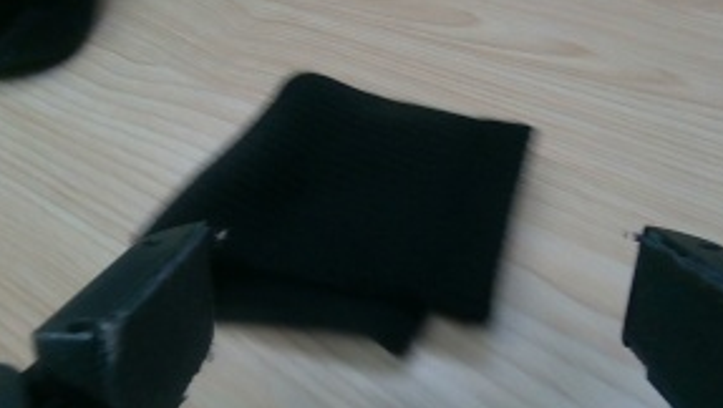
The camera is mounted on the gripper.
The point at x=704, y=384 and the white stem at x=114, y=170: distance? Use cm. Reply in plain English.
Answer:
I can't answer that: there isn't a white stem in the photo.
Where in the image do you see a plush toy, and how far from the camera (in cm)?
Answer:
I can't tell, because I don't see any plush toy.
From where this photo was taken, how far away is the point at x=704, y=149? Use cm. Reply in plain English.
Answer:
The depth of the point at x=704, y=149 is 19.0 centimeters.
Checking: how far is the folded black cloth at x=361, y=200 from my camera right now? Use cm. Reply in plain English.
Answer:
Relative to the camera, the folded black cloth at x=361, y=200 sits at a depth of 17.4 centimeters.
